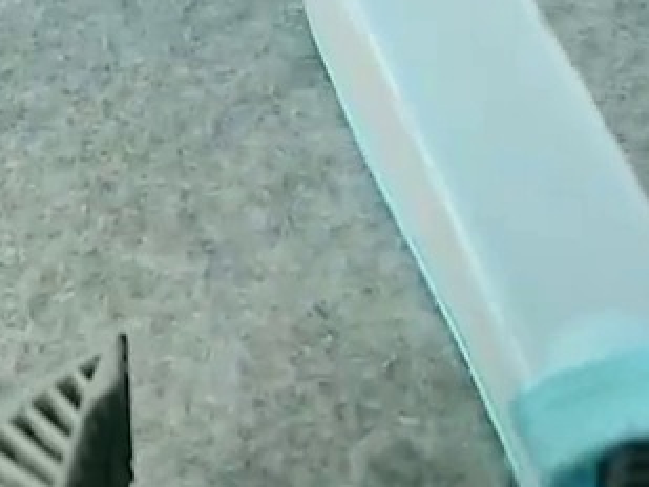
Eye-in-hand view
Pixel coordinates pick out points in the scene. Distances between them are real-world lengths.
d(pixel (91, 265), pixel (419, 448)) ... 9 centimeters
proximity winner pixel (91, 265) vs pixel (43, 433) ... pixel (43, 433)
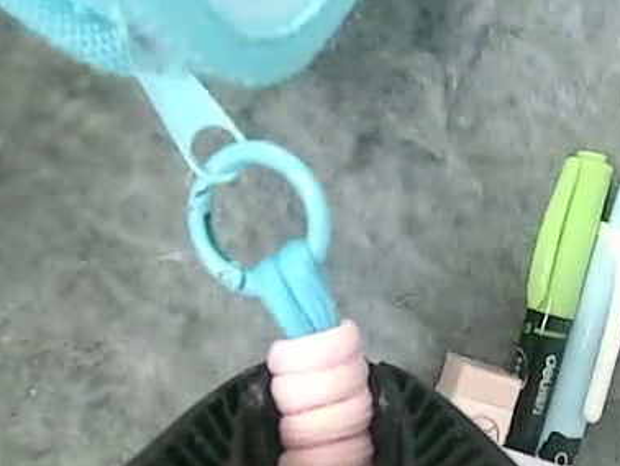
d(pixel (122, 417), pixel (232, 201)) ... 6 centimeters
